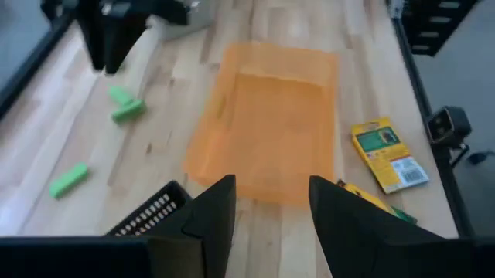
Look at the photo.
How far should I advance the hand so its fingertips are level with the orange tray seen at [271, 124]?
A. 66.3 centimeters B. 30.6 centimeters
B.

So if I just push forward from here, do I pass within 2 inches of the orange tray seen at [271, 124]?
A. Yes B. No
B.

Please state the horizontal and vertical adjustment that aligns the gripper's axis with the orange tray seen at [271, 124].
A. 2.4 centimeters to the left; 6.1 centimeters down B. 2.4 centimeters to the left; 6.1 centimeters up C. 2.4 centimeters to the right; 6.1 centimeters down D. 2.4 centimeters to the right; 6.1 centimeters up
C.

